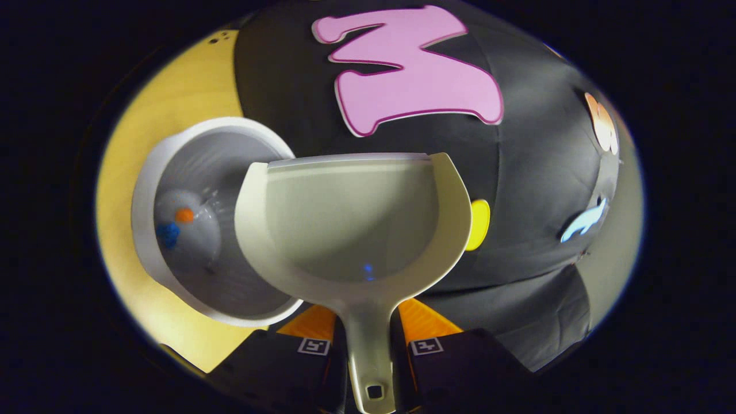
How far is the dustpan at 351,230 located from the surface at 460,196 (mm)?
Answer: About 109 millimeters, straight-line.
How far off is the dustpan at 351,230 from whoever took this picture (mm)?
Answer: Depth: 168 millimeters.
The surface at 261,270 is less than 200 millimeters from camera, true? Answer yes or no.
Answer: Yes
As seen in the photo, which lies farther from the camera: the surface at 460,196 or the surface at 272,280?
Answer: That would be the surface at 460,196.
Give me the range from the camera to the surface at 348,294. Give it in mm.
Answer: Roughly 125 millimeters from the viewpoint.
